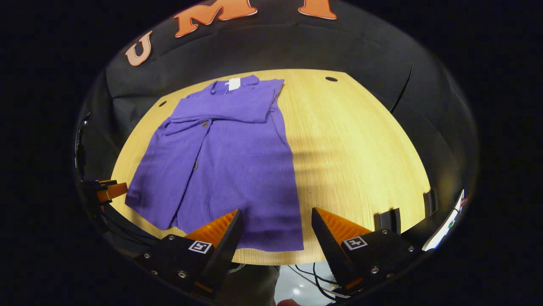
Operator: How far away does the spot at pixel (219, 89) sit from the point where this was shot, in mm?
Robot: 444 millimetres
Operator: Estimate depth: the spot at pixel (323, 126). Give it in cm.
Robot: 28.2 centimetres
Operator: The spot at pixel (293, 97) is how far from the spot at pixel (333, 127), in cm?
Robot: 16.8 centimetres
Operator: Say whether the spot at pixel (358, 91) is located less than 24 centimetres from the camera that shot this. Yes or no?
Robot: no
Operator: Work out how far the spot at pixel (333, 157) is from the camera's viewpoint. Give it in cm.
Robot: 23.5 centimetres
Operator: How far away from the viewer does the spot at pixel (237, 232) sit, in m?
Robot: 0.116 metres
